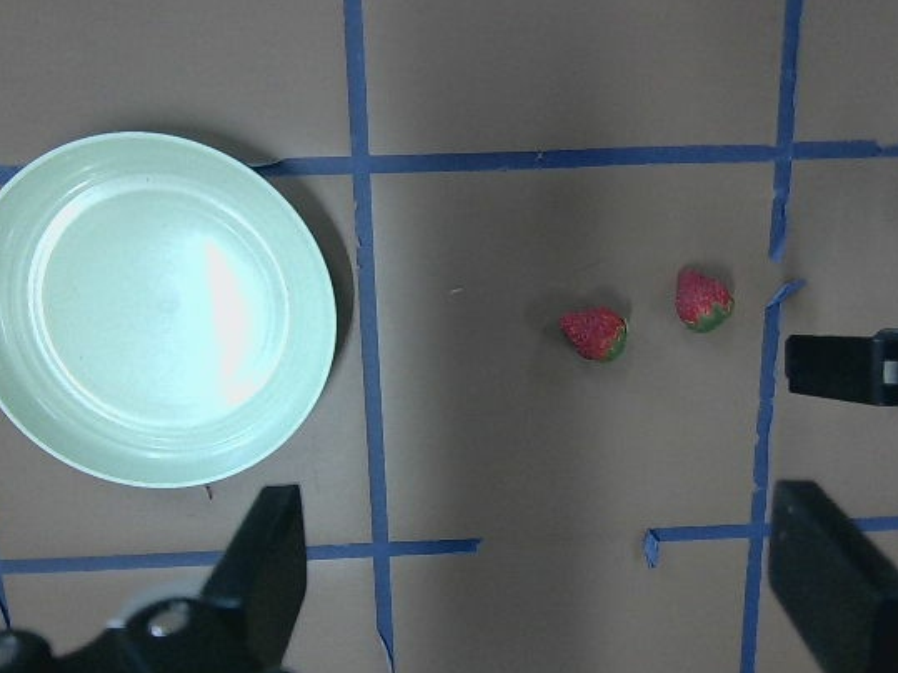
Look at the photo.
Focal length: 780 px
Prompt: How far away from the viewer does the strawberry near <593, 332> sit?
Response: 43.3 centimetres

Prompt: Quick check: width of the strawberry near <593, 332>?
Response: 3.3 centimetres

